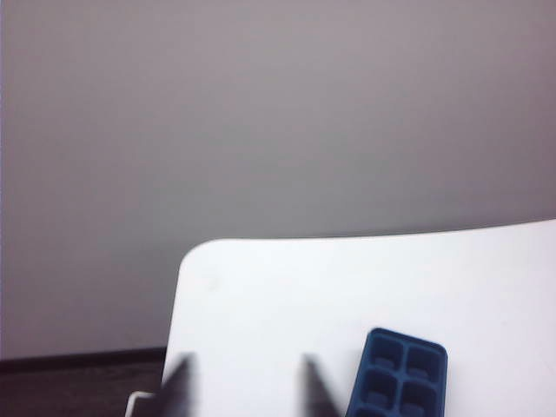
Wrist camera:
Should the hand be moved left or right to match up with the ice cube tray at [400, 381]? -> right
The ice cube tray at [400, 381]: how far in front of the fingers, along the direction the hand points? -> 137 mm
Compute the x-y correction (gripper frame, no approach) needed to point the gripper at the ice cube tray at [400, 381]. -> right by 96 mm, down by 181 mm
